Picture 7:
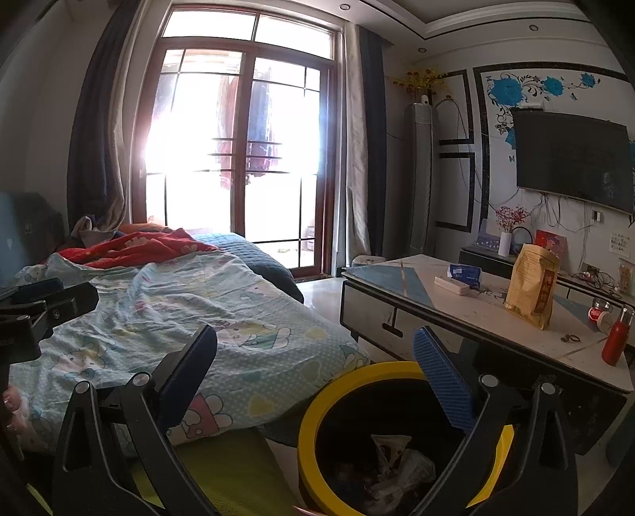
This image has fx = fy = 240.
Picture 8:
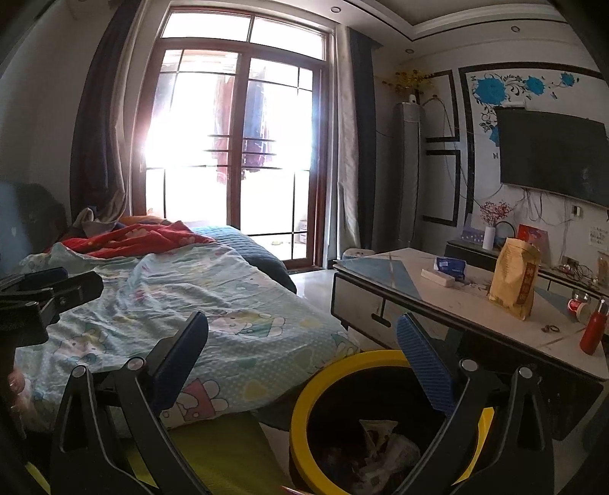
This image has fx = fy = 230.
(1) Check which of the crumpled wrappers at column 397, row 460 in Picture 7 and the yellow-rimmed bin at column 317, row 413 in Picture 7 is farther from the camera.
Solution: the crumpled wrappers
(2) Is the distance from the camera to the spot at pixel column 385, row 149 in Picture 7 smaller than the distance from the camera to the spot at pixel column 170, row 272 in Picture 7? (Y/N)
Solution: N
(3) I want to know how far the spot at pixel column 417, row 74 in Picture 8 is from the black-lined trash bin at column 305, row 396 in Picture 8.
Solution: approximately 3.05 m
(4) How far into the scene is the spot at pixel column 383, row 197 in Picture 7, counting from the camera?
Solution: approximately 2.24 m
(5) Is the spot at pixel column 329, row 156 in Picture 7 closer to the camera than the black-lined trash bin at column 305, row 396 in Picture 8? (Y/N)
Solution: N
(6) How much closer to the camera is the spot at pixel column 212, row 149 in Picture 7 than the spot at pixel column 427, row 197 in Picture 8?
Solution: 0.63 m
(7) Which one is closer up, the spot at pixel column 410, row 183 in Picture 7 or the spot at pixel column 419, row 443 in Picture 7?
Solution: the spot at pixel column 419, row 443 in Picture 7
